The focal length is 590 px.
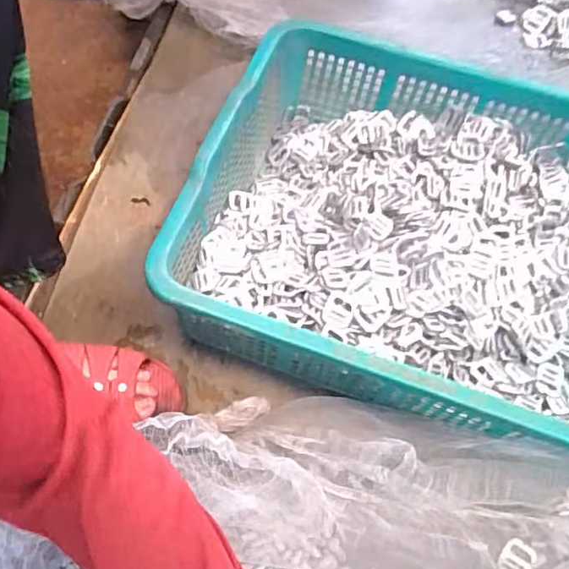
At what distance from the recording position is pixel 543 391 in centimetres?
61.3

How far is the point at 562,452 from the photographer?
0.495 m

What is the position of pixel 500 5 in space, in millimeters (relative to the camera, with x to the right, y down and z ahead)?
(307, -395, 992)

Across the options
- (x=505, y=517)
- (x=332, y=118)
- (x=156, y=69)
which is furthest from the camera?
(x=156, y=69)

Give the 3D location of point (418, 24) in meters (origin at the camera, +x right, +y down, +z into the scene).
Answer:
(0.182, -0.356, 0.940)

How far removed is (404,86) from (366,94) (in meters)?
0.043

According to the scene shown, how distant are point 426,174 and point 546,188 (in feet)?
0.429

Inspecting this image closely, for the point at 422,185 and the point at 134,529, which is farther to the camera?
the point at 422,185

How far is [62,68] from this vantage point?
1034 millimetres

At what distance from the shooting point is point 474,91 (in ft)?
2.308

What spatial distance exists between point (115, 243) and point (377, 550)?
0.423m

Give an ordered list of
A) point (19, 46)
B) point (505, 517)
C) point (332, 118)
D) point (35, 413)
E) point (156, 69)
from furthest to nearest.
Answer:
point (156, 69), point (332, 118), point (505, 517), point (19, 46), point (35, 413)

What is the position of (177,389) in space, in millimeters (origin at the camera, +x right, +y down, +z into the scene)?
(-104, 103, 549)

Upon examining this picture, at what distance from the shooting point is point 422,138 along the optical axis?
0.704 meters

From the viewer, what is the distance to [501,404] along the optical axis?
1.572 feet

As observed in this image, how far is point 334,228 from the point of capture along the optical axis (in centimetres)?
60.7

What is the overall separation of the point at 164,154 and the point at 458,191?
0.339 metres

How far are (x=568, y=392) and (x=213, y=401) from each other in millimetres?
358

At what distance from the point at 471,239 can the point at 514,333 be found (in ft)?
0.337

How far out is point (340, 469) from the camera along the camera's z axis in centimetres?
45.7

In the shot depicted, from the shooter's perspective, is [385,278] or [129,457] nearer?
[129,457]

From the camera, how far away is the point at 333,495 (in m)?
0.461
